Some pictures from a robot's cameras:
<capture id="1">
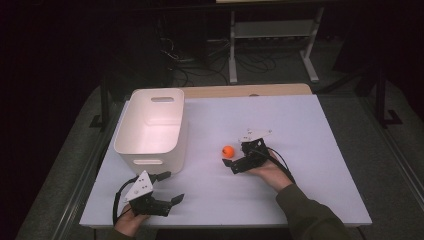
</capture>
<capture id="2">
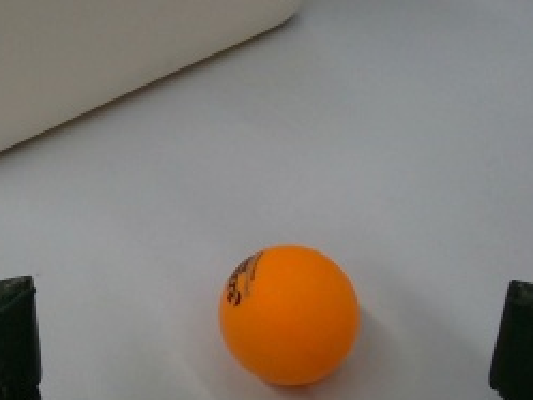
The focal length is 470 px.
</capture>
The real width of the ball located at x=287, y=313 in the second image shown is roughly 3.9 cm.
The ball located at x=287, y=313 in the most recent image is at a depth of 12.0 cm.
